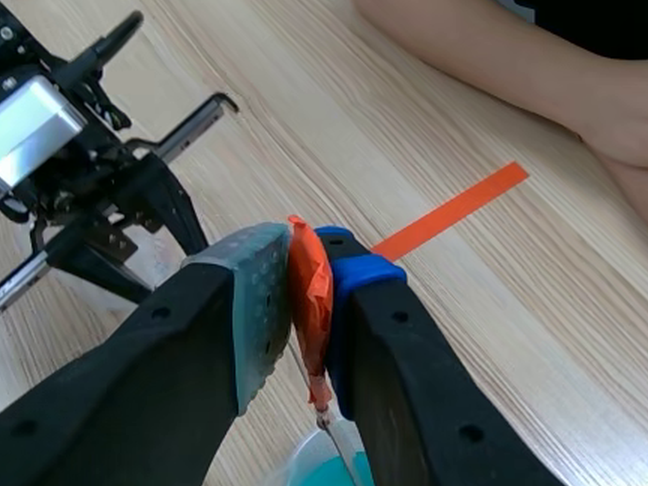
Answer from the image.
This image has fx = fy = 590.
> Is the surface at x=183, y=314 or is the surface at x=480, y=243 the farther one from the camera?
The surface at x=480, y=243.
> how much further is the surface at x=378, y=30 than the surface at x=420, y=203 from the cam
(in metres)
0.105 m.
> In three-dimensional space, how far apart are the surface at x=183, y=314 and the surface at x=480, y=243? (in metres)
0.403 m.
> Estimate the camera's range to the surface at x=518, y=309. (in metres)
0.435 m.
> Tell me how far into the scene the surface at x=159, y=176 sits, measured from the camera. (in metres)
0.280 m.
